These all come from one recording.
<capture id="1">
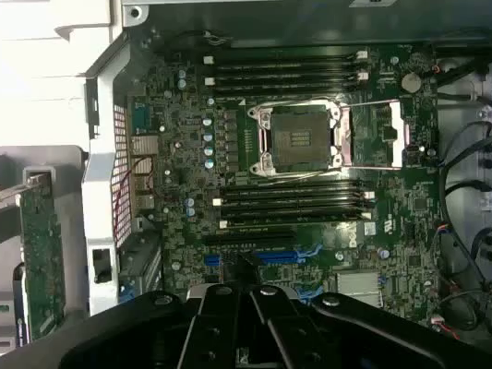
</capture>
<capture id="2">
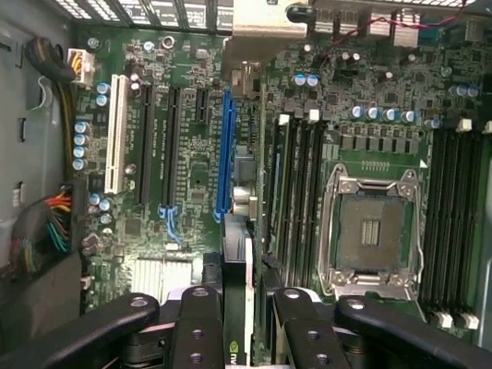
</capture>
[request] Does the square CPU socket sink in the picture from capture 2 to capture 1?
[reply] no
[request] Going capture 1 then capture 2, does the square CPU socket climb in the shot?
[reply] no
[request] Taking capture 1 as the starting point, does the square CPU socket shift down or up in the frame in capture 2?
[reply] down
